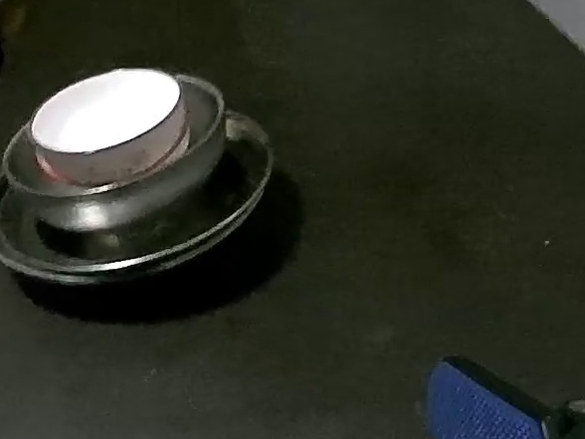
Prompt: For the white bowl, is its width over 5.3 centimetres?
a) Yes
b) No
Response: a

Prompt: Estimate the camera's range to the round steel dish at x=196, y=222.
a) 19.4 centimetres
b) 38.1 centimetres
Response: b

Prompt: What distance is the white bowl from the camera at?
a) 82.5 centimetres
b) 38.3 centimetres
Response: b

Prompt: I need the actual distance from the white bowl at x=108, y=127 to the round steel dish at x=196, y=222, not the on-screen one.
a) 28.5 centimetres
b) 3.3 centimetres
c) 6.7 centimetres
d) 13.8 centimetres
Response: c

